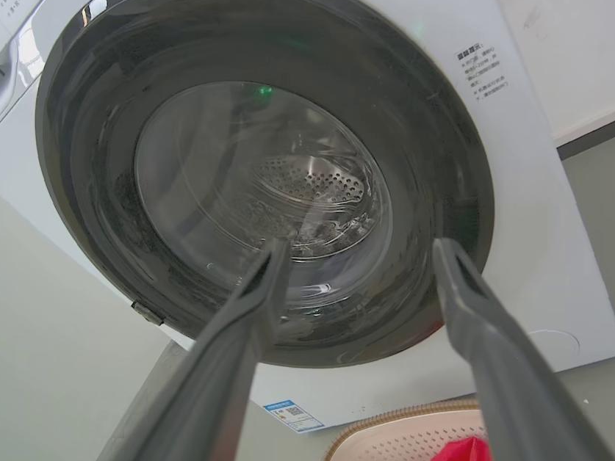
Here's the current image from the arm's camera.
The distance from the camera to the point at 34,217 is 0.521 m.
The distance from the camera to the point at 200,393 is 0.072 m.
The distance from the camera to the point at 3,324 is 1.232 m.
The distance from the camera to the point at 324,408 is 0.687 m.
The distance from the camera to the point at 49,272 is 1.296 m.
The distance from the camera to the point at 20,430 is 1.244 m.
